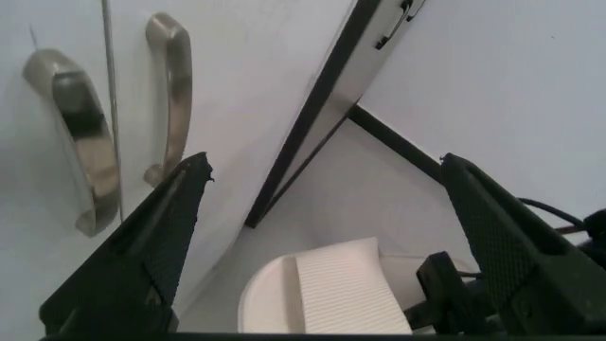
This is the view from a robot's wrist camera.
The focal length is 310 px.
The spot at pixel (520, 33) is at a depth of 31.6in.
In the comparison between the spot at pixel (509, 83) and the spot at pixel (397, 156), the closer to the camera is the spot at pixel (509, 83).
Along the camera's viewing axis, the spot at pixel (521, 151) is 37.9in out.
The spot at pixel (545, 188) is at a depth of 39.2in.
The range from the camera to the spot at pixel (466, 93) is 37.0in.
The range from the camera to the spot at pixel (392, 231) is 38.9in.
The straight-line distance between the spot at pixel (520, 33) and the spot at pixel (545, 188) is 19.9in.
